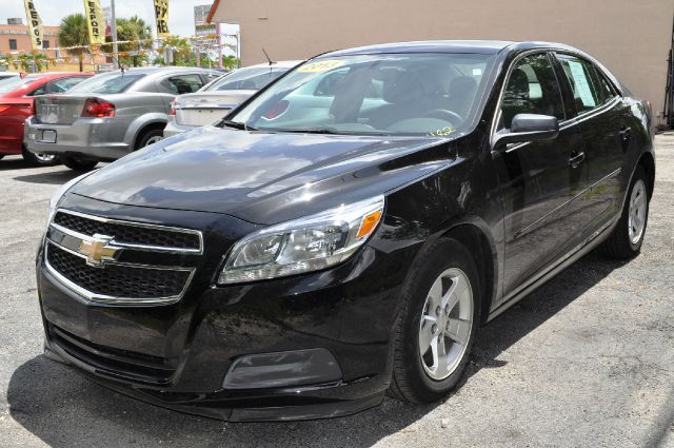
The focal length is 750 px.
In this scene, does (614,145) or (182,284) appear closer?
(182,284)

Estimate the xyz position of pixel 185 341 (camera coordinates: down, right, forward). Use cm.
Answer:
(43, -56, 277)

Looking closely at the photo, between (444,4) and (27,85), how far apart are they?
10.9 m

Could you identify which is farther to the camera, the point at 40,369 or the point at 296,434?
the point at 40,369

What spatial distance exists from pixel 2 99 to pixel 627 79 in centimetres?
1286

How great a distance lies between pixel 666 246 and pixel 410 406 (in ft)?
12.1

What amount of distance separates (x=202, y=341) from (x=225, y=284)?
0.23 meters

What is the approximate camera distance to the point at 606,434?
3.16 metres

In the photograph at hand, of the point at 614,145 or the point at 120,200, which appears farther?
the point at 614,145

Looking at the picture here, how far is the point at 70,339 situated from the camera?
3197 mm

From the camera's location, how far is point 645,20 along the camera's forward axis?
16.3 meters

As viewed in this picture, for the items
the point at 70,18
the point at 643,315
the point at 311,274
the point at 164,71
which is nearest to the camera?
the point at 311,274

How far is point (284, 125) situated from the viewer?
4.19 metres

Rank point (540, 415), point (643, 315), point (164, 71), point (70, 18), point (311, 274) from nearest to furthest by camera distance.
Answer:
point (311, 274)
point (540, 415)
point (643, 315)
point (164, 71)
point (70, 18)

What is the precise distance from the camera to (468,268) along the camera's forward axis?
3.40 metres

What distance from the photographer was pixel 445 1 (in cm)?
1888

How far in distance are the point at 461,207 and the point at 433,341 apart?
60 cm

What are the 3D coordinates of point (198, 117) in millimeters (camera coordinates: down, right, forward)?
(-1215, -1582, 8562)

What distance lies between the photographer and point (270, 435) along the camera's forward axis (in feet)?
10.5

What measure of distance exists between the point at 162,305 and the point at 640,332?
2.88m

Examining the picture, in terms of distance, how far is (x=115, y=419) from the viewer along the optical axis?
11.0 ft

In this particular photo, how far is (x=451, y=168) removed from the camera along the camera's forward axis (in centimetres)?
337

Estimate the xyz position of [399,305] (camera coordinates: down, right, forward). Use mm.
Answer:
(318, 246, 2941)
